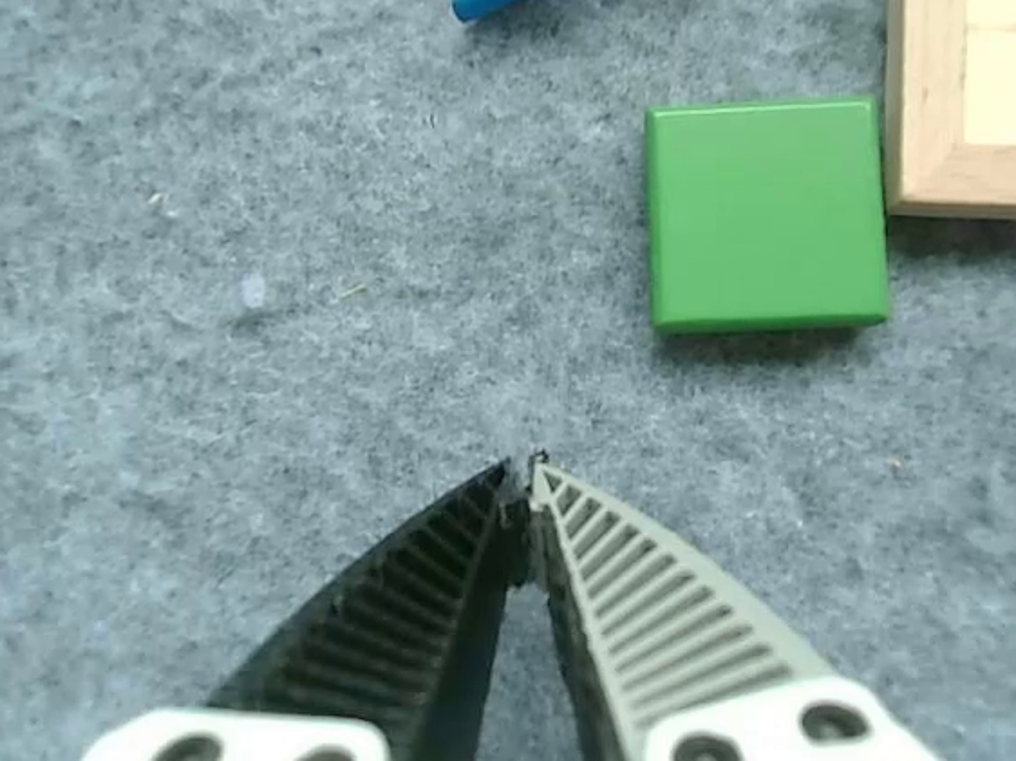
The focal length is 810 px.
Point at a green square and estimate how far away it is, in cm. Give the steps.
Position in the image: (765, 206)
Edge pixels: (652, 221), (883, 211)
Span in the image = sqrt((883 - 652)^2 + (221 - 211)^2) = 231 px
Physical span: about 3.5 cm
Depth = focal length * physical span / span in the image = 810 * 3.5 / 231 = 12.3 cm
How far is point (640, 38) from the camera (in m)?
0.137
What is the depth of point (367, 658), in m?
0.088
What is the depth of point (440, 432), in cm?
13.6
